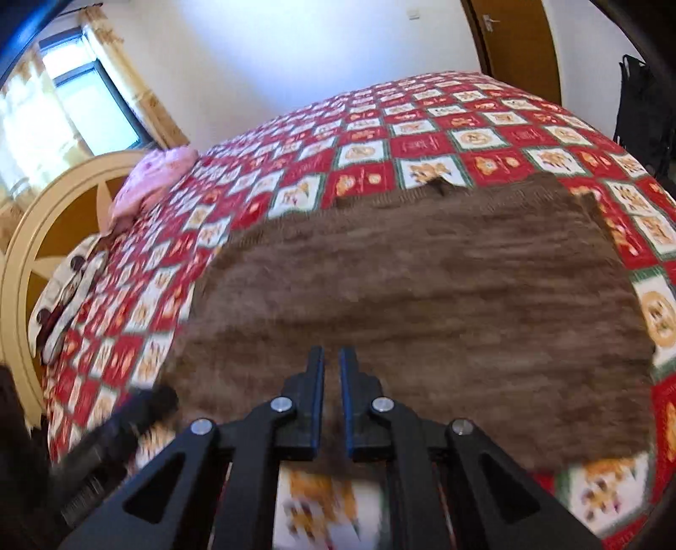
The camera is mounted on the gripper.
Input: What's the distance to the surface at (284,256) from the camera position?
Output: about 0.265 metres
Input: So how far is the surface at (318,219) from the surface at (467,297)?
Output: about 0.181 metres
Input: How far off is the surface at (318,219) from whoever took this picture?
Output: about 0.282 metres
Input: Along the viewing direction, how far away is the surface at (467,297)?
Output: about 0.163 metres
Input: What depth would a depth sensor at the camera report for the surface at (452,125)?
Output: about 0.361 metres
Input: distance from camera to the surface at (148,197)?
Output: about 0.911 metres
